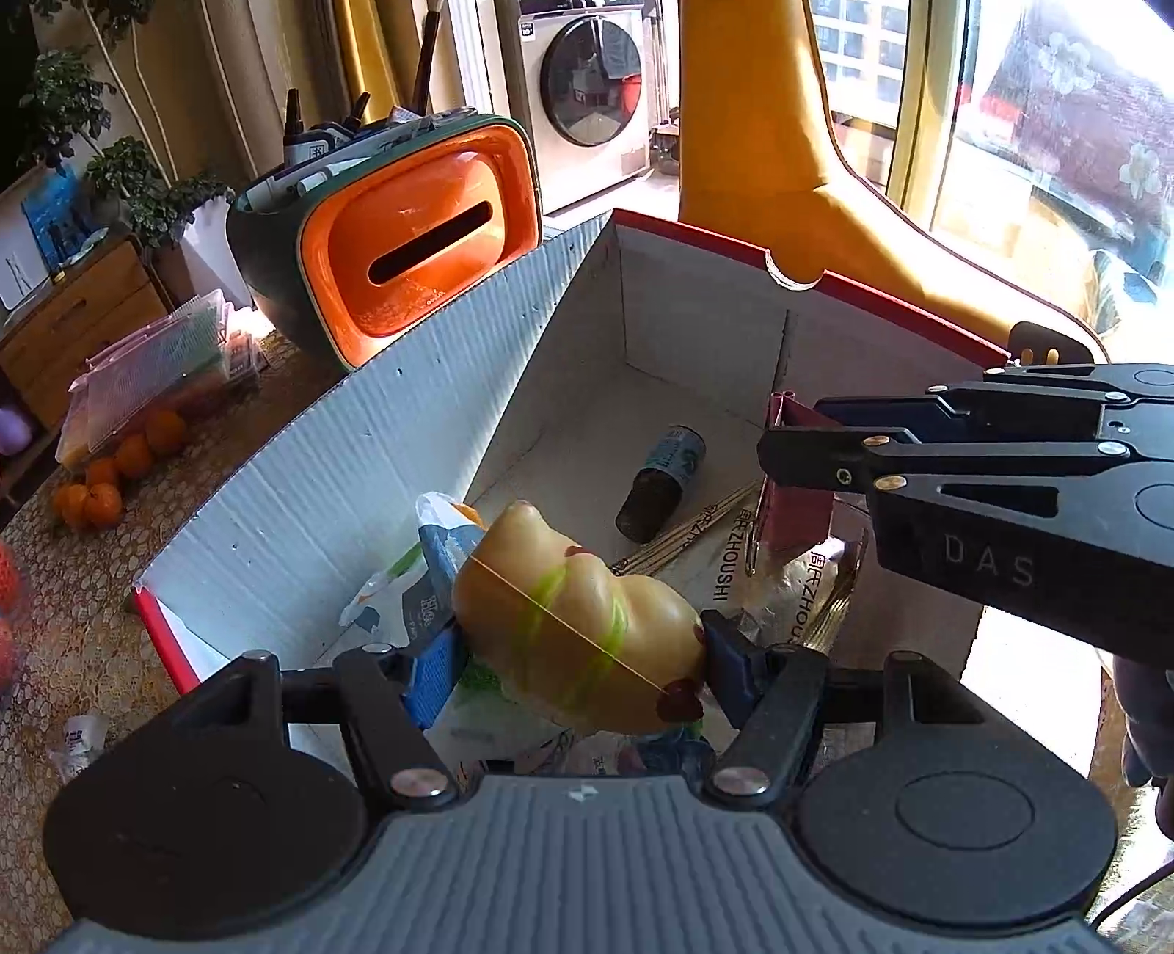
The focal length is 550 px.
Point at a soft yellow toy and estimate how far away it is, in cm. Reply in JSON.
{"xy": [593, 647], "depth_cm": 12.1}
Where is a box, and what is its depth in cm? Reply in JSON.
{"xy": [540, 389], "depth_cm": 28.2}
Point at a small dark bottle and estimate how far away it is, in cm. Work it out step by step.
Position in the image: (658, 485)
Edges: (638, 472), (682, 496)
Span in pixels = sqrt((682 - 638)^2 + (496 - 472)^2) = 50 px
Physical span: about 2.3 cm
Depth = focal length * physical span / span in pixels = 550 * 2.3 / 50 = 25.3 cm
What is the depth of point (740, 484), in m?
0.273
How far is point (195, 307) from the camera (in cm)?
38.6
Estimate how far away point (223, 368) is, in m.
0.354
